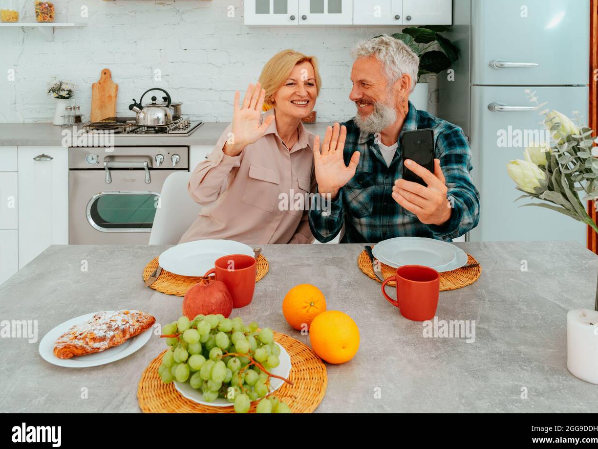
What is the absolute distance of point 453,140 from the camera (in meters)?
1.83

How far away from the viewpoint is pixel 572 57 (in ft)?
9.14

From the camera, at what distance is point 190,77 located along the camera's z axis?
11.6 ft

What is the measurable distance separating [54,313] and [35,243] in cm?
208

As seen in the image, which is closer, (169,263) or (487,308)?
(487,308)

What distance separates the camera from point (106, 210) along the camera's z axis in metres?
2.96

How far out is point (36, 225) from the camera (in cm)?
295

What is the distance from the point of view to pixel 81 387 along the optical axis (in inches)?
33.2

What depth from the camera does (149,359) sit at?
935 mm

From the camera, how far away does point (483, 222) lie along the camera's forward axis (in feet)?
9.51

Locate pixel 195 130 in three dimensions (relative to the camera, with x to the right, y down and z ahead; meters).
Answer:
(-0.61, -0.56, 3.20)

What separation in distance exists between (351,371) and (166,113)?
2.51 metres

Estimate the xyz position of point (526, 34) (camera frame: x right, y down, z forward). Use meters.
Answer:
(1.18, -0.98, 2.77)

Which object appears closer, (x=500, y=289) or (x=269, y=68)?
(x=500, y=289)

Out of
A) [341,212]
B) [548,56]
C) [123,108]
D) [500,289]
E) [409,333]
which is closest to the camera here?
[409,333]

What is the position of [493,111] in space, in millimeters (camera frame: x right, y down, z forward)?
(1024, -596, 2814)

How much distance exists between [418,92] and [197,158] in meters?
1.34

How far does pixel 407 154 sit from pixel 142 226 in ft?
6.67

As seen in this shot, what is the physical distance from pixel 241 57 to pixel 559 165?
2931 millimetres

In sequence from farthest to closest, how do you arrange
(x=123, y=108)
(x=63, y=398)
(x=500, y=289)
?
(x=123, y=108)
(x=500, y=289)
(x=63, y=398)

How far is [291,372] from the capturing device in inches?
34.8

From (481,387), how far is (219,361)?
1.35ft

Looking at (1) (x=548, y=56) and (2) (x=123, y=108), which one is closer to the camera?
(1) (x=548, y=56)
